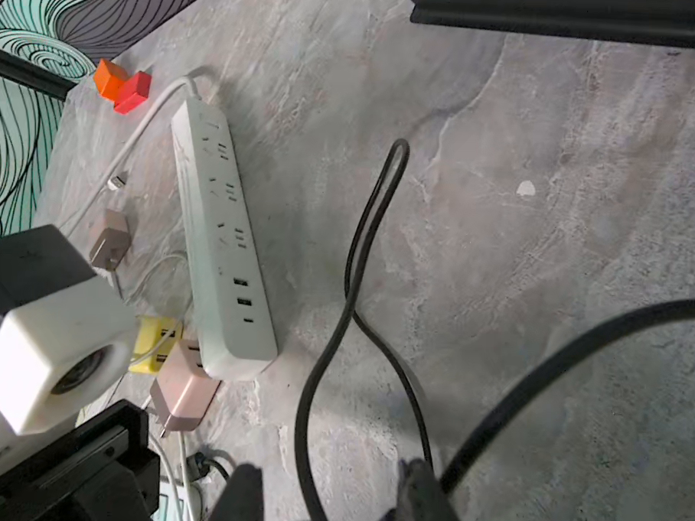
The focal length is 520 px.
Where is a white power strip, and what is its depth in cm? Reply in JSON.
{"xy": [232, 314], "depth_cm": 32.0}
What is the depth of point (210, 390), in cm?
36.1
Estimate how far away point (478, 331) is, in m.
0.240
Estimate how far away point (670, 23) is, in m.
0.205
